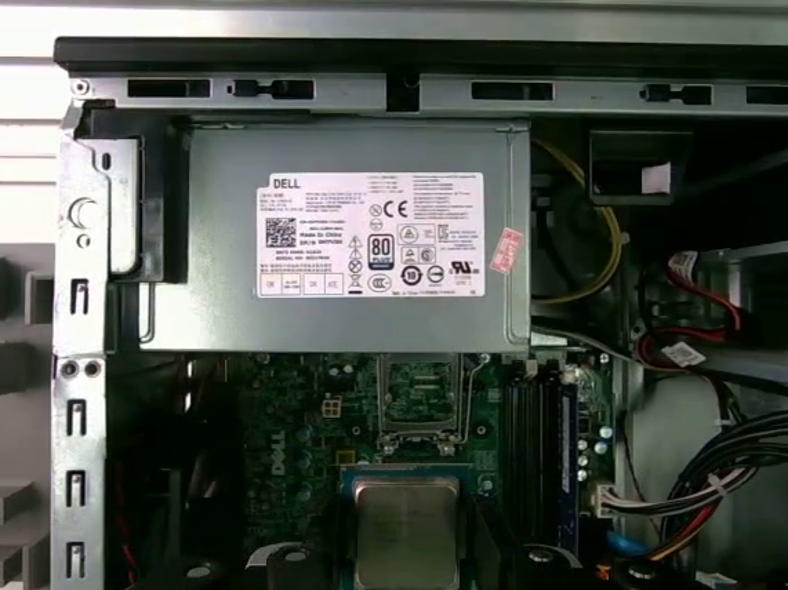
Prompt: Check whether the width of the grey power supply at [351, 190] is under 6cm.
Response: No.

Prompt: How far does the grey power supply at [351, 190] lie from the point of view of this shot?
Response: 19cm.

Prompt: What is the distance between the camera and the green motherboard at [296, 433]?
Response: 32cm.

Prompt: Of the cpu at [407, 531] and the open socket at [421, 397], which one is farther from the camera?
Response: The open socket.

